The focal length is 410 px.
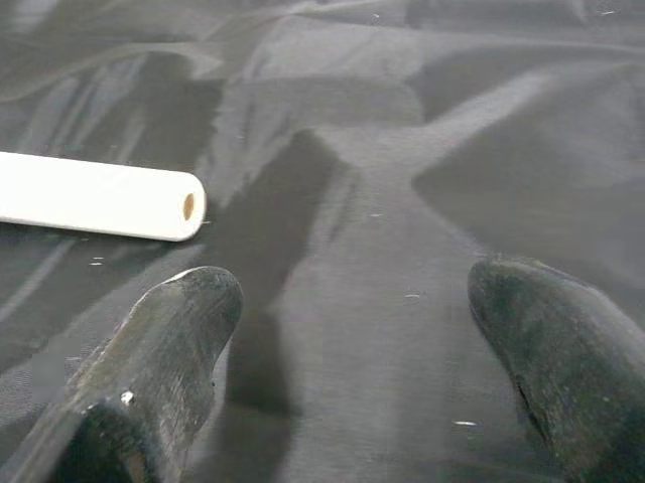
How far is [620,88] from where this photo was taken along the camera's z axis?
5.78 inches

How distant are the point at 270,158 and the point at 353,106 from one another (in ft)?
0.132

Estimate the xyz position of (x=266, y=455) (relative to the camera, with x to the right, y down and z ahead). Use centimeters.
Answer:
(-1.3, 5.3, 9.7)

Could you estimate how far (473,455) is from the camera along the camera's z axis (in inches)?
3.56

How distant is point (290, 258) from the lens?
0.129m

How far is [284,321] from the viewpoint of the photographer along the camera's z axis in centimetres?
11.6

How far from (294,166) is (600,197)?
10.0 centimetres

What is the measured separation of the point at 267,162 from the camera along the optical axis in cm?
15.2

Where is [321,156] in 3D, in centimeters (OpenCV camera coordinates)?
(0.0, -2.8, 14.7)

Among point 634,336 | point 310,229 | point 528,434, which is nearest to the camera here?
point 634,336

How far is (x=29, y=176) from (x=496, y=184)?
0.155 meters

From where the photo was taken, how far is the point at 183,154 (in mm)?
161

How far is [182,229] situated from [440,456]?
0.316 ft

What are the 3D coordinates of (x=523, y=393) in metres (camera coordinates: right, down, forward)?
(0.043, 0.034, 0.085)

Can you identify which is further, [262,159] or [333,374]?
[262,159]

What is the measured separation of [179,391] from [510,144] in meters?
0.126

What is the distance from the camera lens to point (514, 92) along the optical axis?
0.151 m

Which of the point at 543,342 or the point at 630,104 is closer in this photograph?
the point at 543,342

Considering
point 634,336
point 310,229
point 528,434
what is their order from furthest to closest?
point 310,229 > point 528,434 > point 634,336

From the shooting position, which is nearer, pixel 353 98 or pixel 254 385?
pixel 254 385

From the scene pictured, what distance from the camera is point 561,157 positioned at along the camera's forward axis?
135mm

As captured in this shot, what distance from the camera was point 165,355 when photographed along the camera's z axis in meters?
0.066

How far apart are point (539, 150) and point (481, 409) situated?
0.291ft
